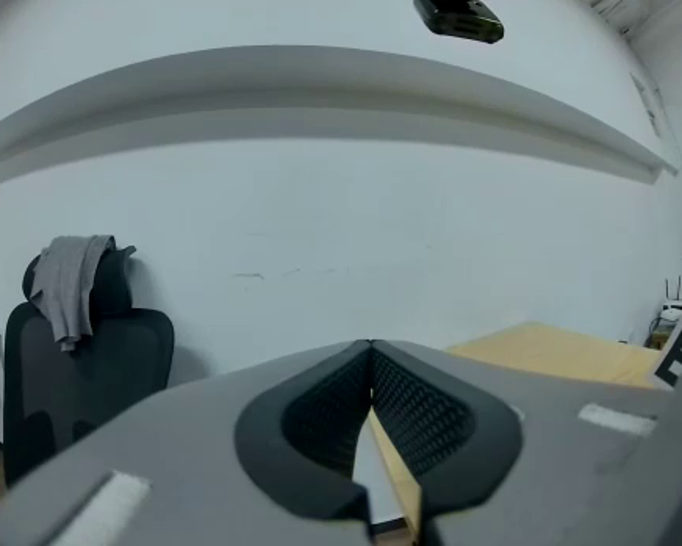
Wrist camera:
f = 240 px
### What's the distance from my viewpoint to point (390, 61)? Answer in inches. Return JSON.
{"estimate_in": 17.7}

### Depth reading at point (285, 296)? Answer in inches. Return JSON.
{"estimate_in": 23.0}

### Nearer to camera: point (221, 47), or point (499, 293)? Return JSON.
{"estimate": "point (221, 47)"}

